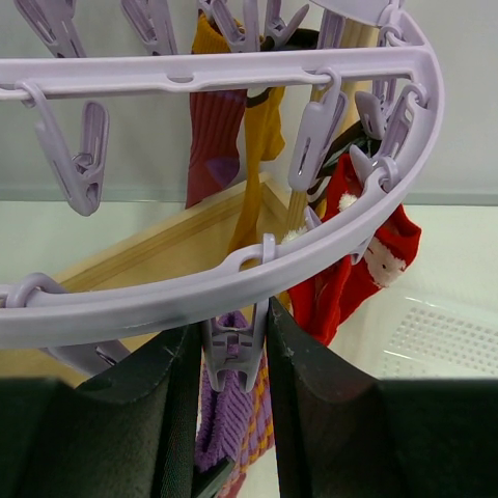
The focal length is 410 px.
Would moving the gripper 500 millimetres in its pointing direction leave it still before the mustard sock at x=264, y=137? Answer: No
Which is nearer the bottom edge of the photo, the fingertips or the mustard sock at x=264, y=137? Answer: The fingertips
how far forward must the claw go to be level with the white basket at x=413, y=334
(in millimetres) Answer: 157 millimetres
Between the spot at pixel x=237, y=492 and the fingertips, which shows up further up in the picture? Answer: The fingertips
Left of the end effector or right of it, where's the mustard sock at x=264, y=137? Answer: Right
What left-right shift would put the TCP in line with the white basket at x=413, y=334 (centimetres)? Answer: 21.6 centimetres to the right
